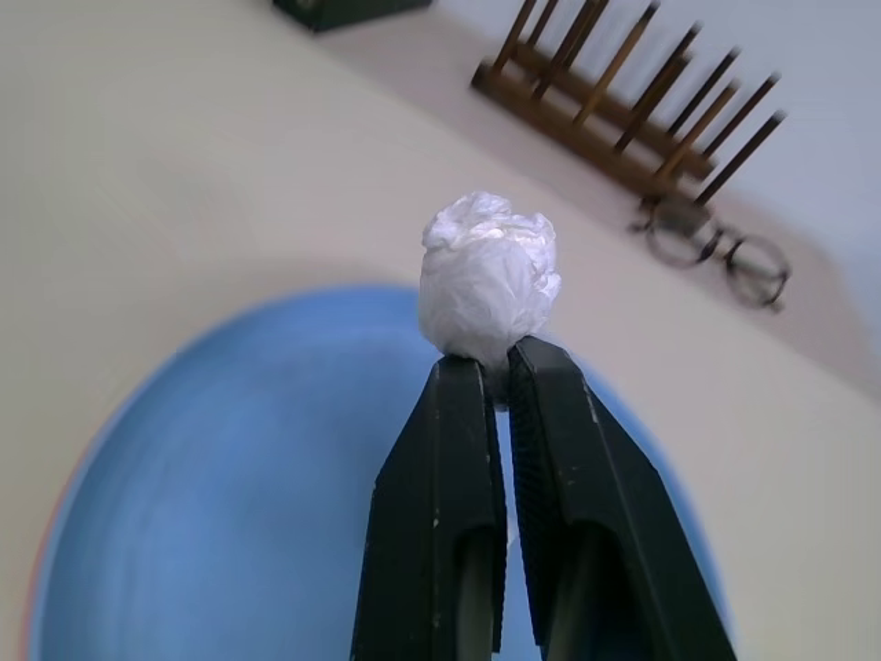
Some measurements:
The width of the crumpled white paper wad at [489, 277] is 1 inch.
